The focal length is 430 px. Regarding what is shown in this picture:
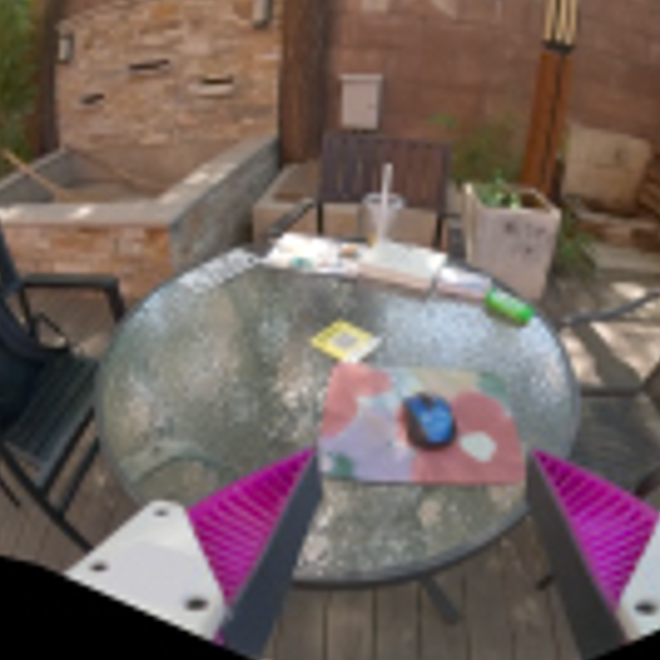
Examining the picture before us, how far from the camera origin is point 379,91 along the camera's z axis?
308.9 centimetres

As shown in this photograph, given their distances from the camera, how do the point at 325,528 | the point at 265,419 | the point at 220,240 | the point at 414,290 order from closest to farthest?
the point at 325,528 → the point at 265,419 → the point at 414,290 → the point at 220,240

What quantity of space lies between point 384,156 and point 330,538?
134.5cm

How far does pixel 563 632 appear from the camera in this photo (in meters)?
0.803

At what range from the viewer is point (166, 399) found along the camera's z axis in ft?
1.947

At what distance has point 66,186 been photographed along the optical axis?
12.563 feet

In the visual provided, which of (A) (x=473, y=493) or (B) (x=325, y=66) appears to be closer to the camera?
(A) (x=473, y=493)

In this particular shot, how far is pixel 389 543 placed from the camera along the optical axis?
417 mm

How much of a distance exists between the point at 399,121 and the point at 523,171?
145.7 cm

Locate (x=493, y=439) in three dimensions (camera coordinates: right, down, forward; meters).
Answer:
(0.205, 0.145, 0.521)

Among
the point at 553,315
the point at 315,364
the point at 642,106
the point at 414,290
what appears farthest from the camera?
the point at 642,106

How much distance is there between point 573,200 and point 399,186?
8.282 ft

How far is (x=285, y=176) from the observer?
9.791 ft

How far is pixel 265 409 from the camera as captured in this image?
1.908 feet

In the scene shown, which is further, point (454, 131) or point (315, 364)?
point (454, 131)

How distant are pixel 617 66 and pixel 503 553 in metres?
3.845

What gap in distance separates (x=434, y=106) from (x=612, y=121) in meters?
1.651

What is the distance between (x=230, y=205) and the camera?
8.421 feet

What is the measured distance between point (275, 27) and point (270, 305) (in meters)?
3.102

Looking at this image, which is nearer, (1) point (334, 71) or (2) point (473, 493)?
(2) point (473, 493)

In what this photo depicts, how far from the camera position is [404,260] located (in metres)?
0.865

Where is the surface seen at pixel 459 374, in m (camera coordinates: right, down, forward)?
(0.190, 0.068, 0.626)

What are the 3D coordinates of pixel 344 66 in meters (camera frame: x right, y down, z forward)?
(0.028, -2.160, 3.137)
